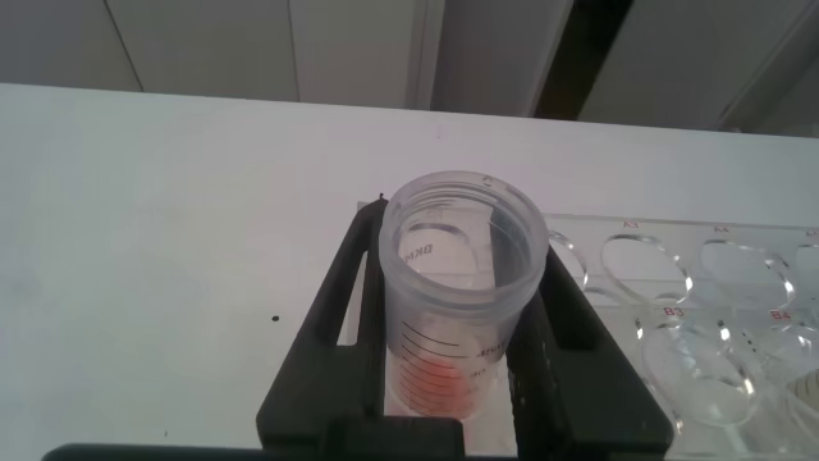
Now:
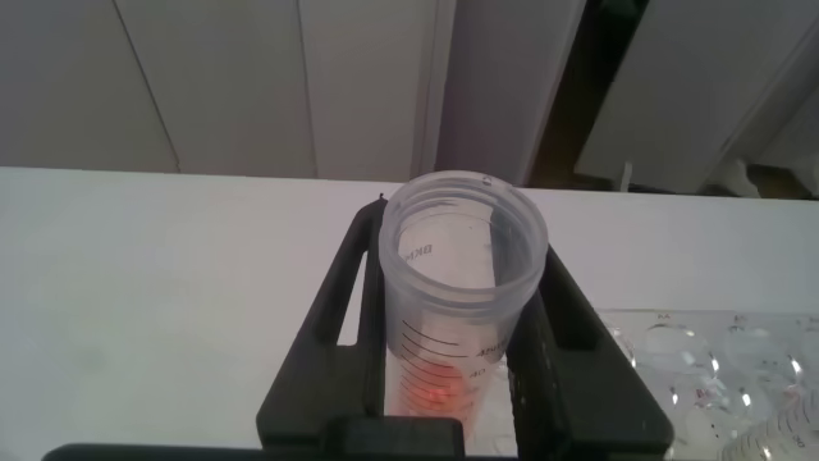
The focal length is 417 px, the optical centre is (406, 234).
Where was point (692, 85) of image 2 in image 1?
[700, 48]
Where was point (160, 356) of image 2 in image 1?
[107, 282]
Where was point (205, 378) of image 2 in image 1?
[162, 307]
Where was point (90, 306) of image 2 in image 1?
[22, 224]
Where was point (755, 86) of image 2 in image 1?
[765, 51]
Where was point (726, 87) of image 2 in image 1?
[734, 52]
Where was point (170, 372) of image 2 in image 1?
[119, 299]
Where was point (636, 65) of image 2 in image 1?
[643, 26]
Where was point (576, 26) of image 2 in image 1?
out of view
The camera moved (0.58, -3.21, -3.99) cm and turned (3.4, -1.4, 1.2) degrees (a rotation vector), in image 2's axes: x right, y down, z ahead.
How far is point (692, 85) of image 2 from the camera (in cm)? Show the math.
In image 1: (700, 48)
Lens distortion: small
Without the rotation = (700, 48) rotated by (-3.4, 1.4, -1.2) degrees = (704, 68)
Parallax in y = 68 - 85 = -17 px
Pixels from centre = 68 - 234 = -166 px
Depth = (focal length * move down - pixels from centre * move ahead) / parallax = (417 * (-3.21) - (-166) * (-3.99)) / (-17) = (-1338.57 - 662.34) / (-17) = -2000.91 / (-17) = 117.7 cm
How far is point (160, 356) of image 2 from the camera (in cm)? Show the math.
In image 1: (107, 282)
Lens distortion: small
Without the rotation = (107, 282) rotated by (-3.4, 1.4, -1.2) degrees = (121, 312)
Parallax in y = 312 - 356 = -44 px
Pixels from centre = 312 - 234 = 78 px
Depth = (focal length * move down - pixels from centre * move ahead) / parallax = (417 * (-3.21) - 78 * (-3.99)) / (-44) = (-1338.57 - (-311.22)) / (-44) = -1027.35 / (-44) = 23.3 cm
